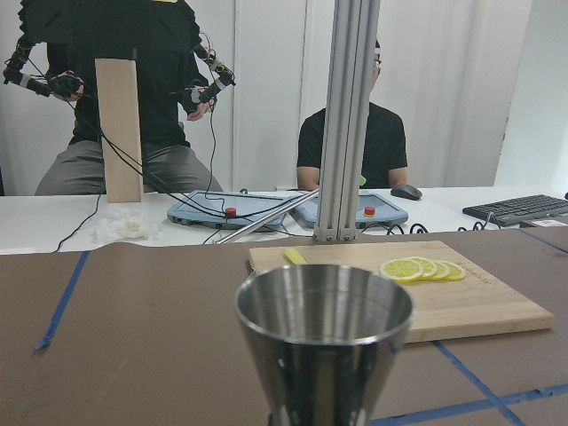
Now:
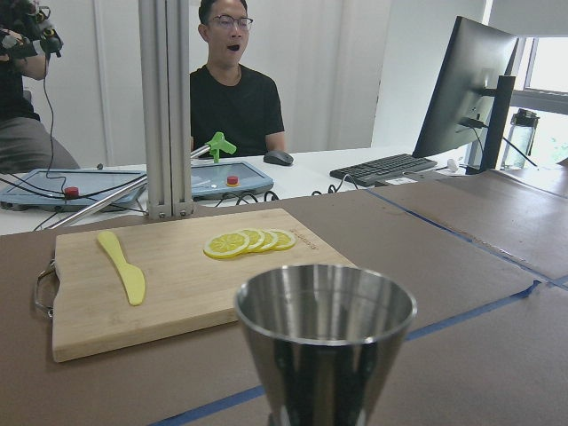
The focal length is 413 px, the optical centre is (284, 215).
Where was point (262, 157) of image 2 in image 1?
[389, 190]
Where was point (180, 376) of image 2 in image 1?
[390, 382]
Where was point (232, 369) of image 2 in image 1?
[436, 384]
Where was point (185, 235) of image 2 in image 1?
[358, 258]
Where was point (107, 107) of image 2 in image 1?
[237, 138]
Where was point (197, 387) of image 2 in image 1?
[409, 394]
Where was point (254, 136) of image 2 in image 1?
[377, 170]
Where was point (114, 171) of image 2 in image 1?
[261, 196]
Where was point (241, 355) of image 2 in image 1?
[441, 372]
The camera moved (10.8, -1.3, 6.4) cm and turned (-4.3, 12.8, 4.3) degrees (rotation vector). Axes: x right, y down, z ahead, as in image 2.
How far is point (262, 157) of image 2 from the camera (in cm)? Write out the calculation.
Match in image 1: (389, 190)
Lens distortion: small
Without the rotation = (389, 190) rotated by (4.3, -12.8, -4.3) degrees = (292, 156)
Parallax in x = 292 - 262 = 30 px
Pixels from centre = 292 - 284 = 8 px
Depth = (focal length * move right - pixels from centre * move ahead) / parallax = (413 * 10.8 - 8 * 6.4) / 30 = (4460.4 - 51.2) / 30 = 4409.2 / 30 = 147.0 cm
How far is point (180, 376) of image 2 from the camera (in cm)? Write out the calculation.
Match in image 1: (390, 382)
Lens distortion: small
Without the rotation = (390, 382) rotated by (4.3, -12.8, -4.3) degrees = (304, 337)
Parallax in x = 304 - 180 = 124 px
Pixels from centre = 304 - 284 = 20 px
Depth = (focal length * move right - pixels from centre * move ahead) / parallax = (413 * 10.8 - 20 * 6.4) / 124 = (4460.4 - 128) / 124 = 4332.4 / 124 = 34.9 cm
